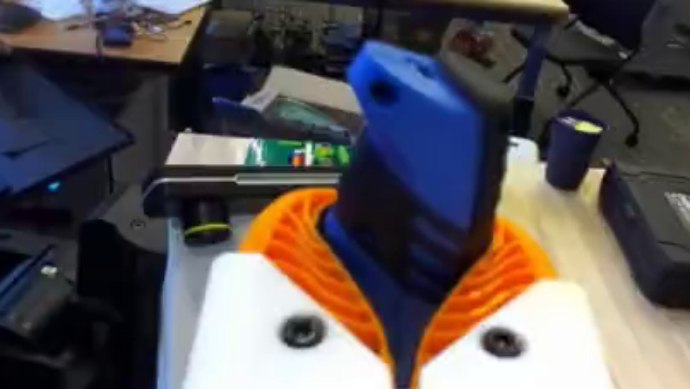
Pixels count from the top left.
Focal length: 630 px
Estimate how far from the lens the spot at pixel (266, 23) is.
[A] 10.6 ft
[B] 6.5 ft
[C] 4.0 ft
A
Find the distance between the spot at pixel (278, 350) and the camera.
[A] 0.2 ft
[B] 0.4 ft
B
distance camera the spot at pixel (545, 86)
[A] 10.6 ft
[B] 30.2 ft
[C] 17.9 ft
A
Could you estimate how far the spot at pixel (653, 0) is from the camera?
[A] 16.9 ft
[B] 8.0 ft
B
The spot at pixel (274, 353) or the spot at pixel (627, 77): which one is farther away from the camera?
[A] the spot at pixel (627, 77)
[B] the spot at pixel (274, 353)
A
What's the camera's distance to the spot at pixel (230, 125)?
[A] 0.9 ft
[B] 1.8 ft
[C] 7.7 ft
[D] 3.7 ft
D
